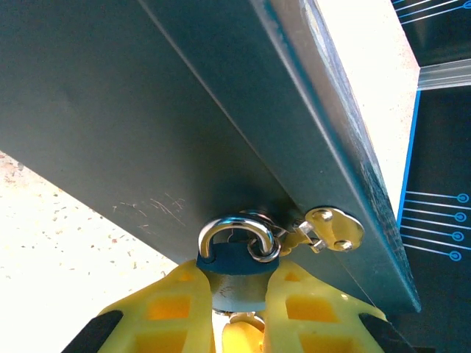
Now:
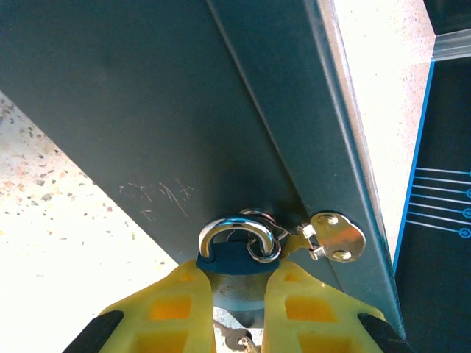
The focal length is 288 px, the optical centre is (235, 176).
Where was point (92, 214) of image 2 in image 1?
[98, 246]
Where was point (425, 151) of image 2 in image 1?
[414, 175]
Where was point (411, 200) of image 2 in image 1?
[402, 223]
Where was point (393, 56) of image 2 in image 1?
[379, 89]
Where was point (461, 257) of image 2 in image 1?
[451, 280]
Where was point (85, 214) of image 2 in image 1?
[92, 246]
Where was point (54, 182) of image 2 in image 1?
[65, 217]
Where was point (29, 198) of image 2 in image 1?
[43, 233]
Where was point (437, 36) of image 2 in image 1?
[421, 68]
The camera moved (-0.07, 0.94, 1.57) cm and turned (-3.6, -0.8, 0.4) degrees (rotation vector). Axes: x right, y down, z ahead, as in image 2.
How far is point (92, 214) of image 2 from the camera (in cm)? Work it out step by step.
Match in image 1: (98, 246)
Lens distortion: small
With the camera's turn undone = (98, 246) rotated by (3.6, 0.8, -0.4) degrees = (105, 228)
Parallax in y = 228 − 214 = 14 px
Pixels from centre = 228 − 176 = 52 px
Depth = (focal length × move down − pixels from centre × move ahead) / parallax = (288 × 0.94 − 52 × 1.57) / 14 = (270.72 − 81.64) / 14 = 189.08 / 14 = 13.5 cm
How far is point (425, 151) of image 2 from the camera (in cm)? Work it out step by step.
Match in image 1: (414, 175)
Lens distortion: small
With the camera's turn undone = (414, 175) rotated by (3.6, 0.8, -0.4) degrees = (420, 156)
Parallax in x = 420 − 425 = -5 px, too small to triangulate
Depth ≈ 58.8 cm
